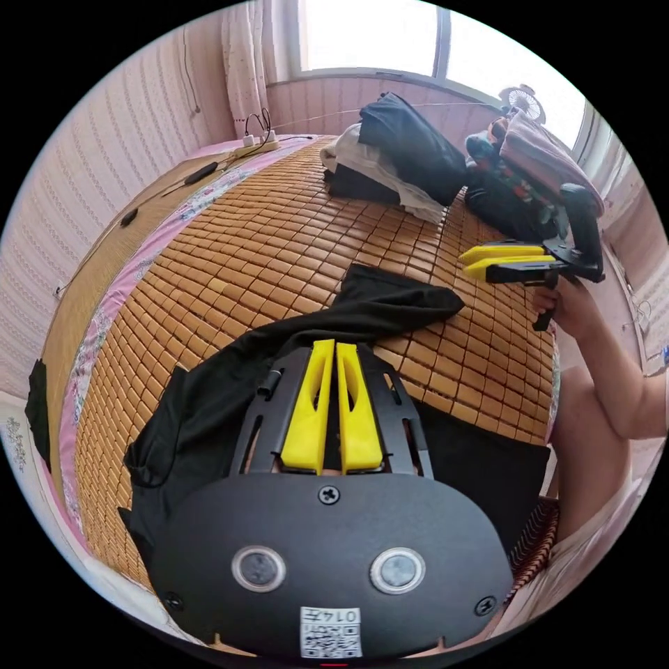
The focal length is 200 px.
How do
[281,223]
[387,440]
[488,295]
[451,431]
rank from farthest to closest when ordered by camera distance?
[281,223] → [488,295] → [451,431] → [387,440]

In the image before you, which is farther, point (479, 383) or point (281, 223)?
point (281, 223)

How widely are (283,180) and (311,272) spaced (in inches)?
15.91

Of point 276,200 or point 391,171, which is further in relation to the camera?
point 276,200

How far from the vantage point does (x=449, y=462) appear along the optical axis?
0.674 ft

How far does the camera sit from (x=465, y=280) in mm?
311

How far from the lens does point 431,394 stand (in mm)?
242

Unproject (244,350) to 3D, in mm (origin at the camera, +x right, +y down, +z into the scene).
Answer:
(-128, 13, 254)

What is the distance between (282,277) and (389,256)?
0.19 metres

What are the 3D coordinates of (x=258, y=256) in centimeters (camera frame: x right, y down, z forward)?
(-14.7, -16.0, 33.4)

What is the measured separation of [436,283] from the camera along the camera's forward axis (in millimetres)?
307

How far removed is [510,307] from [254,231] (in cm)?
54.9

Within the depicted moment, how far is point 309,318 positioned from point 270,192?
16.86 inches

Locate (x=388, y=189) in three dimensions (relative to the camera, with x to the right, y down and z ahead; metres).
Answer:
(0.116, -0.343, 0.356)

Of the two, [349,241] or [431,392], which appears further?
[349,241]

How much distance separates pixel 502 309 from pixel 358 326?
0.29m

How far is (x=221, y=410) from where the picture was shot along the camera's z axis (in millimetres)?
232

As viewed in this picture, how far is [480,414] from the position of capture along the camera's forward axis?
0.749ft

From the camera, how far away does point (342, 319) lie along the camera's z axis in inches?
10.29

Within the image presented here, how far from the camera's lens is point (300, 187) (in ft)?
1.41

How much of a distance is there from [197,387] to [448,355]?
372mm

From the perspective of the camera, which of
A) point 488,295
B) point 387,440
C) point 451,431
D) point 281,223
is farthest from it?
point 281,223

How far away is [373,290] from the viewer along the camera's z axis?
0.29 meters
